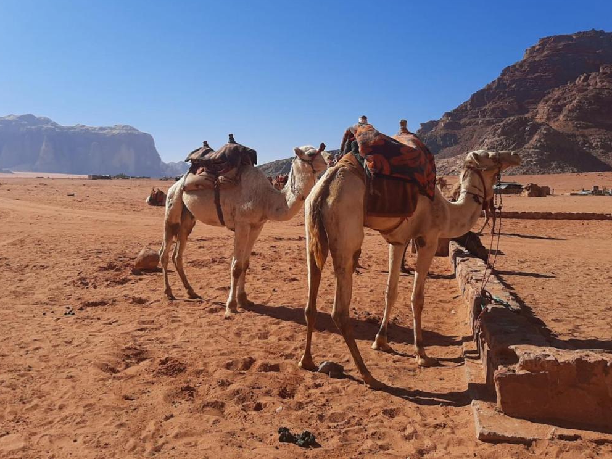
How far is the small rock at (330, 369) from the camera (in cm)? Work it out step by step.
Edge pixels: (318, 366), (343, 375)
Physical size ≈ 30.6 cm
Apparent size = sqrt((343 - 318)^2 + (375 - 366)^2) = 27 px
Focal length ≈ 450 px
Distance from the camera = focal length * physical size / apparent size = 450 * 30.6 / 27 = 510.0 cm
